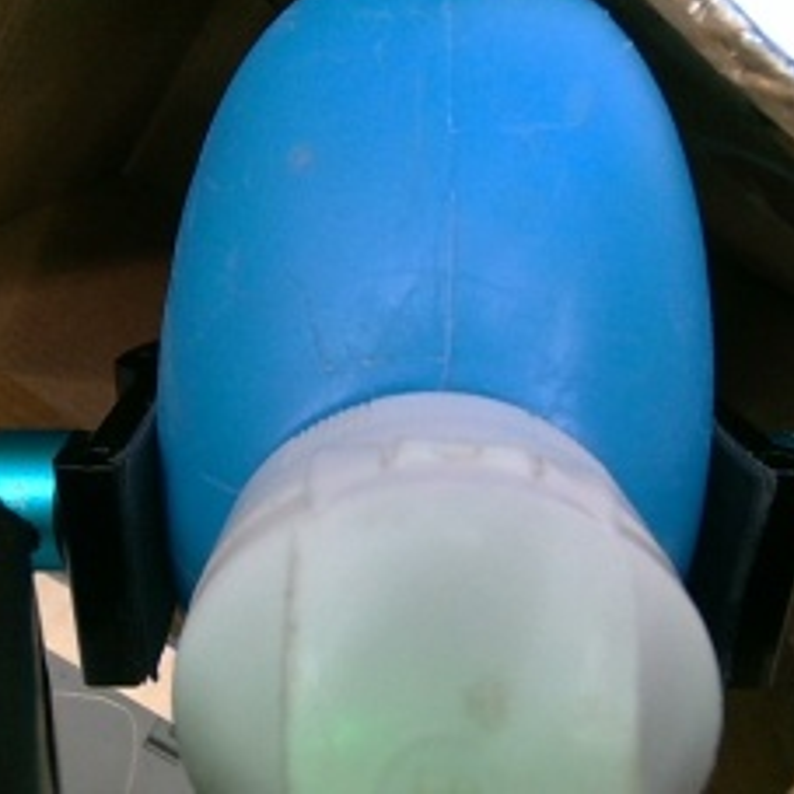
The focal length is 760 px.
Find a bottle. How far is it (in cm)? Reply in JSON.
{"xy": [376, 571], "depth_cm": 5.3}
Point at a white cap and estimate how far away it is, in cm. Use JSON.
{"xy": [445, 634], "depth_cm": 5.1}
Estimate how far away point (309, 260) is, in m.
0.076
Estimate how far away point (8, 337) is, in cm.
12.9
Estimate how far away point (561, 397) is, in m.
0.074
